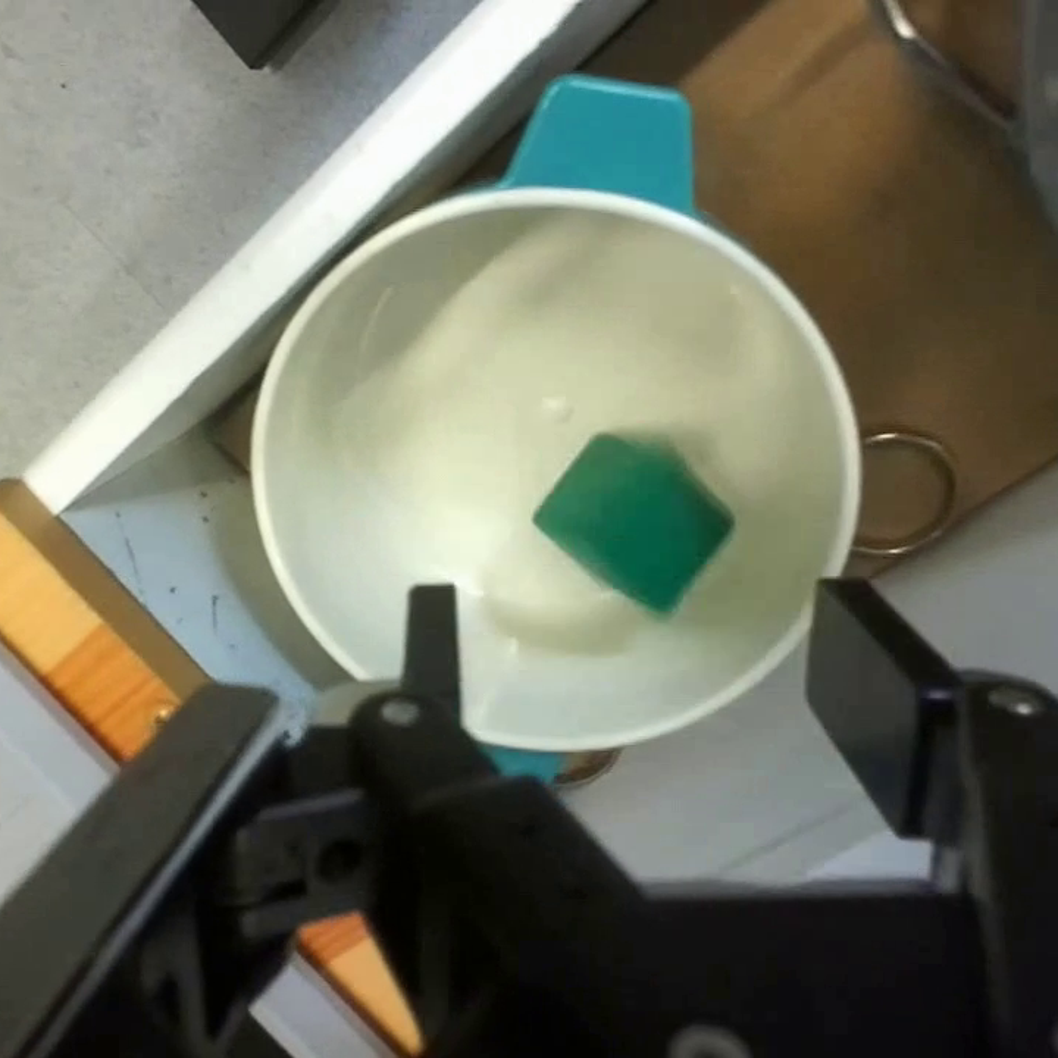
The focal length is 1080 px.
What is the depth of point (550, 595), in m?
0.29
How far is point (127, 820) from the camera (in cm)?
9.8
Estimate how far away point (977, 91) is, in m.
0.23
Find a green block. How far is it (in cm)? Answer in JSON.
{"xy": [638, 520], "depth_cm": 25.8}
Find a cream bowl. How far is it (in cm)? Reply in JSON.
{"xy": [354, 384], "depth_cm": 25.9}
